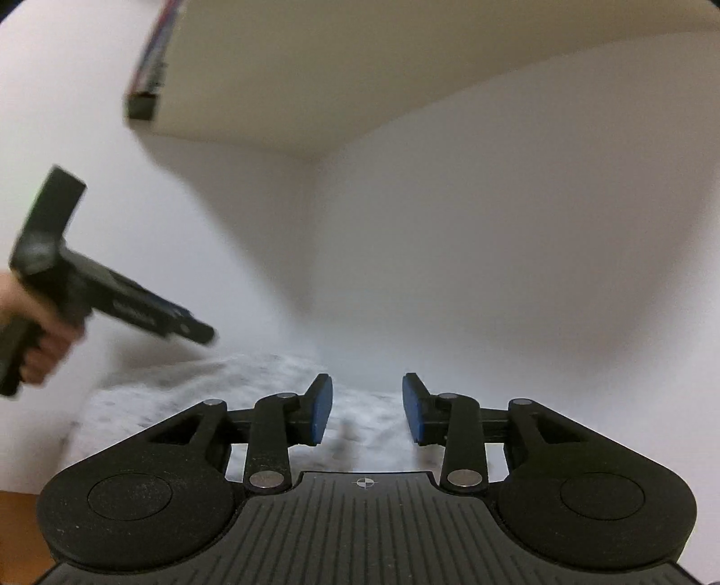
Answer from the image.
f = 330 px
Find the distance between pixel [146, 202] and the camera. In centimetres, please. 29 cm
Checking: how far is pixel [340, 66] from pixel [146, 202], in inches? 9 in
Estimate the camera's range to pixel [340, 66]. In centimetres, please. 22 cm
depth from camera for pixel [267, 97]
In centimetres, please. 27 cm
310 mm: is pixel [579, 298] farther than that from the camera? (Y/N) N
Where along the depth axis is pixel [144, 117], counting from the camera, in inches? 11 in
